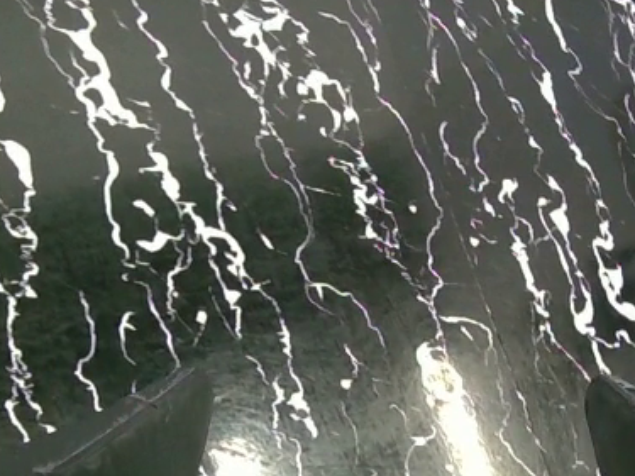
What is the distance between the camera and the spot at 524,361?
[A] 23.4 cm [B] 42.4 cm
B
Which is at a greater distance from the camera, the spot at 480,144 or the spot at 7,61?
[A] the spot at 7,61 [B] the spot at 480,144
B
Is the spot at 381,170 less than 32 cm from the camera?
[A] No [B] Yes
A
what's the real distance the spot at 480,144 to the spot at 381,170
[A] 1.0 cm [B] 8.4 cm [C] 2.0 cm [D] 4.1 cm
B
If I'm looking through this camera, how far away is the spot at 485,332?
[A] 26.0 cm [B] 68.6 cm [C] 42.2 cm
C
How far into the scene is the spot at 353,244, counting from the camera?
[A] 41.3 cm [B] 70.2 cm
A
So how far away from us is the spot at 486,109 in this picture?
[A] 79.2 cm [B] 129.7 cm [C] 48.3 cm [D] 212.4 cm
C
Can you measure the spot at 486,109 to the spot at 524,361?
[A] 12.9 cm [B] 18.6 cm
B
